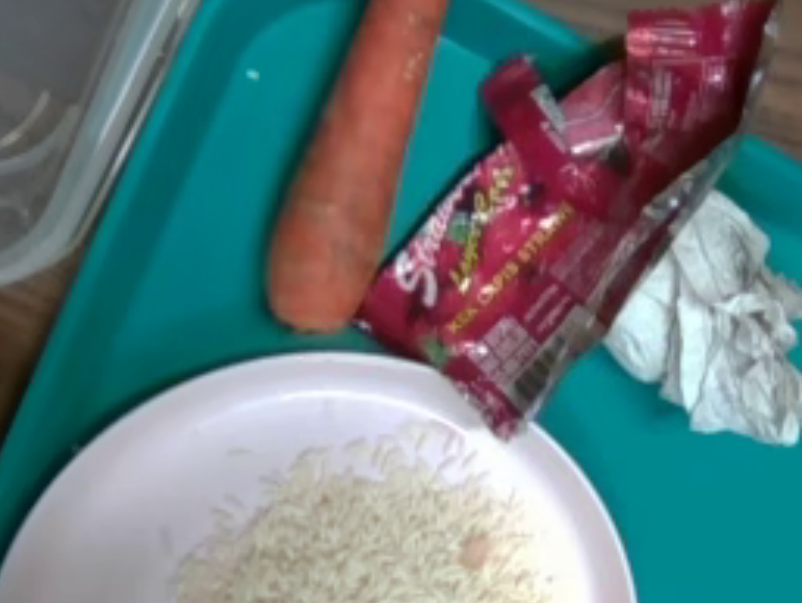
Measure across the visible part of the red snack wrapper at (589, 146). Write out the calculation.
Actual size ≈ 11.1 cm
Endpoints: (431, 364), (688, 11)
Size in the image = √((688 - 431)² + (364 - 11)²) = 437 px
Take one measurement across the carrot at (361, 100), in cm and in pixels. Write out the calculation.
Actual size ≈ 2.2 cm
Endpoints: (330, 92), (415, 115)
Size in the image = √((415 - 330)² + (115 - 92)²) = 88 px
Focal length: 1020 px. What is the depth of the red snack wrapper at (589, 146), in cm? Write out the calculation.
Depth = focal length · actual size / size in the image = 1020 · 11.1 / 437 = 25.9 cm
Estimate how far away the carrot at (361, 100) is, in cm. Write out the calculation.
Depth = focal length · actual size / size in the image = 1020 · 2.2 / 88 = 25.5 cm
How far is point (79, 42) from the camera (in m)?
0.265
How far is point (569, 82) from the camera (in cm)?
29.1
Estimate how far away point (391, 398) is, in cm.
28.7
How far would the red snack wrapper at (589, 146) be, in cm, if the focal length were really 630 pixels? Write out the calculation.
Depth = focal length · actual size / size in the image = 630 · 11.1 / 437 = 16.0 cm
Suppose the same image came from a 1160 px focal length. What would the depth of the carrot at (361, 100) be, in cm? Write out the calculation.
Depth = focal length · actual size / size in the image = 1160 · 2.2 / 88 = 29.0 cm
